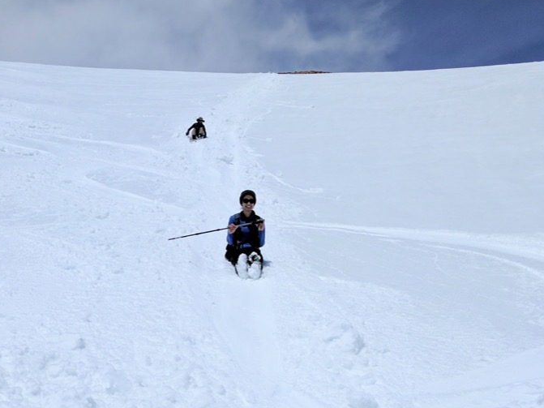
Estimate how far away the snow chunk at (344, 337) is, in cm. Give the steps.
Edges: (327, 330), (365, 347)
Actual size ≈ 36.6 cm
Apparent size = √((365 - 327)² + (347 - 330)²) = 42 px
Focal length ≈ 480 px
Distance from the camera = focal length × actual size / apparent size = 480 × 36.6 / 42 = 418.3 cm
